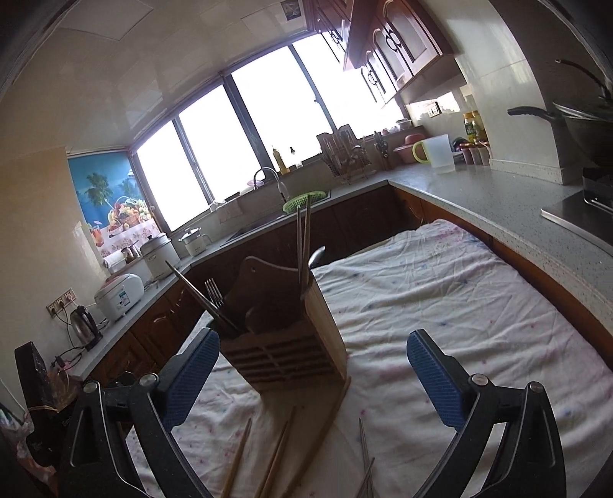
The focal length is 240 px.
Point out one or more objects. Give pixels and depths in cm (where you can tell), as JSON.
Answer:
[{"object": "fork", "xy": [213, 293]}, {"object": "metal chopstick", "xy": [364, 448], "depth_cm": 18.5}, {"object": "jug", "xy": [437, 151], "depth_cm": 81.5}, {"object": "wooden utensil holder", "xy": [284, 353], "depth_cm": 27.0}, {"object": "grey counter", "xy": [498, 195], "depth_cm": 43.2}]

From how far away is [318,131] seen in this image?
177.9 cm

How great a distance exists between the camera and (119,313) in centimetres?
102.7

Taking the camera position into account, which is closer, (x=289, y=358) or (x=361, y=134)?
(x=289, y=358)

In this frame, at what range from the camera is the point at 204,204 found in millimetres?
2118

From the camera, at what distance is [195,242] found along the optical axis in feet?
5.645

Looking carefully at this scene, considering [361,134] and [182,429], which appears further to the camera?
[361,134]

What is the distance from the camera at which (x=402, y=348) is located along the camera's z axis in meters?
0.290

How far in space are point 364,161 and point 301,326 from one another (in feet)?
5.060

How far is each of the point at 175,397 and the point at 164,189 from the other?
265.3 cm

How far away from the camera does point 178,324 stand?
125.6 centimetres

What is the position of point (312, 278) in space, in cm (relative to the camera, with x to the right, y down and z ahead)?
(0.2, 1.9, 28.6)

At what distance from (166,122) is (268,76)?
113.2 centimetres

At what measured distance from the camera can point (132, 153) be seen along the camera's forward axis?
6.103ft

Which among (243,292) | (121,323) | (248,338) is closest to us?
(248,338)

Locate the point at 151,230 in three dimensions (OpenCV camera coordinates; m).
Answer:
(-1.658, -0.339, 2.034)

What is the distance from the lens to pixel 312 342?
10.08 inches

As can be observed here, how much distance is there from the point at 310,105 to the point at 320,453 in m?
2.158
